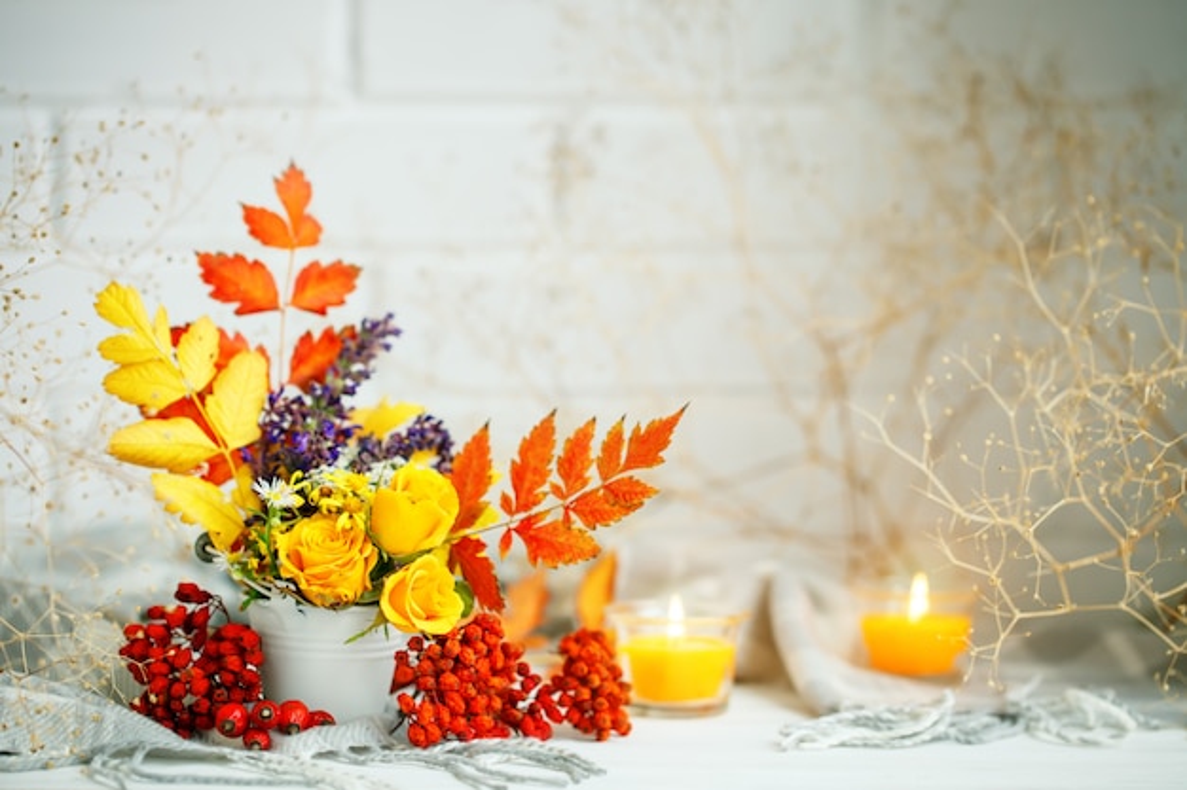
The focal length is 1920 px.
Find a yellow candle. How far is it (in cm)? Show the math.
Pixel: (677, 667)
Edges: (630, 667), (732, 665)
Size in pixels = √((732 - 630)² + (667 - 665)²) = 102 px
Physical size ≈ 5.5 cm
Distance from the camera = focal length × physical size / size in pixels = 1920 × 5.5 / 102 = 103.5 cm
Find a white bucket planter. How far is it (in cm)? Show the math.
Pixel: (327, 656)
Edges: (249, 620), (389, 682)
Size in pixels = √((389 - 249)² + (682 - 620)²) = 153 px
Physical size ≈ 7.6 cm
Distance from the camera = focal length × physical size / size in pixels = 1920 × 7.6 / 153 = 95.4 cm
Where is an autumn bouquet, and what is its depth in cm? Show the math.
Pixel: (340, 455)
Edges: (95, 307), (584, 557)
Size in pixels = √((584 - 95)² + (557 - 307)²) = 549 px
Physical size ≈ 27.0 cm
Distance from the camera = focal length × physical size / size in pixels = 1920 × 27.0 / 549 = 94.4 cm
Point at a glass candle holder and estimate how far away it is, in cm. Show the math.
Pixel: (675, 656)
Edges: (607, 610), (729, 692)
Size in pixels = √((729 - 607)² + (692 - 610)²) = 147 px
Physical size ≈ 7.9 cm
Distance from the camera = focal length × physical size / size in pixels = 1920 × 7.9 / 147 = 103.2 cm
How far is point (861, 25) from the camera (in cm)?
127.2
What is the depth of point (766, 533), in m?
1.28
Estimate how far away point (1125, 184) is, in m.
1.24
